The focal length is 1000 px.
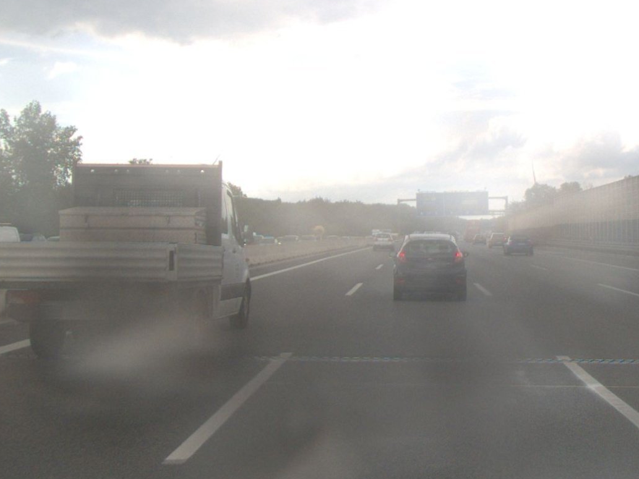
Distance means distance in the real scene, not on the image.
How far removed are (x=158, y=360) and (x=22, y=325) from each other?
56.4 inches

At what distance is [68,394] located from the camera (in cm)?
974

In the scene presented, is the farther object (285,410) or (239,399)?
(239,399)

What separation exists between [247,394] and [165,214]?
281 centimetres

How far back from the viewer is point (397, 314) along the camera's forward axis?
61.3ft

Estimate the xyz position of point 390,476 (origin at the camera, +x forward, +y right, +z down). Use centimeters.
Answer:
(626, 44, 141)

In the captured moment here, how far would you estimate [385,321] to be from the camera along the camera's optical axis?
17014mm

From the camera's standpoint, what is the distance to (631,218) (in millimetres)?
72834

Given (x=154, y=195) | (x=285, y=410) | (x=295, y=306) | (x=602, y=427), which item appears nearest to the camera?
(x=602, y=427)

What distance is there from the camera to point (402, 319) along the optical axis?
1741 cm

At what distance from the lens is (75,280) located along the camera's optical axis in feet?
30.7

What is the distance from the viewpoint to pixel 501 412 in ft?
27.5

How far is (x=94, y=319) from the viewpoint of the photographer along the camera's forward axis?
962cm

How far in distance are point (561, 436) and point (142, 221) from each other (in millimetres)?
5714

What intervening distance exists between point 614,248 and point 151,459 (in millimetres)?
71832

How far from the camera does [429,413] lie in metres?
8.43

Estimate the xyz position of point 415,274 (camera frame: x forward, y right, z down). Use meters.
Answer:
(20.58, 1.98, 0.68)

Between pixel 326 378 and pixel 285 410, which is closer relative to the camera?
pixel 285 410

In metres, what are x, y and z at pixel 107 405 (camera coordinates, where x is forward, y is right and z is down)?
(9.17, -1.88, 1.41)

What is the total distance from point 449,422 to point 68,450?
9.43ft

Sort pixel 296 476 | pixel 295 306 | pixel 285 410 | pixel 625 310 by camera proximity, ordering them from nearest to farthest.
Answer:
1. pixel 296 476
2. pixel 285 410
3. pixel 625 310
4. pixel 295 306

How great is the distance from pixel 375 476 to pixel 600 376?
4.86 metres

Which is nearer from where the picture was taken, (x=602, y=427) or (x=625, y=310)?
(x=602, y=427)
